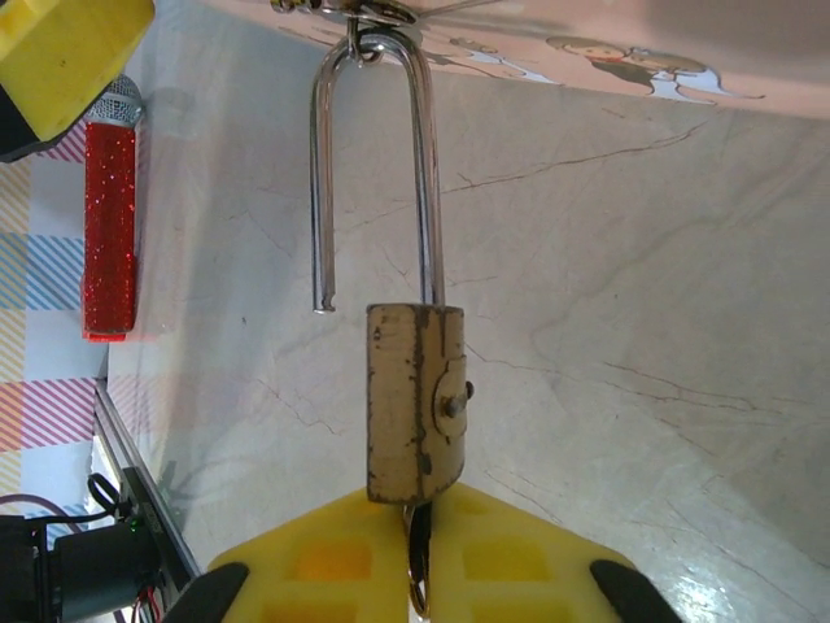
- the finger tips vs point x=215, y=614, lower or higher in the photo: higher
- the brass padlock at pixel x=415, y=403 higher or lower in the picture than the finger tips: higher
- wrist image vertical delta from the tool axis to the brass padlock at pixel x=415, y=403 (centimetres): up by 3.1
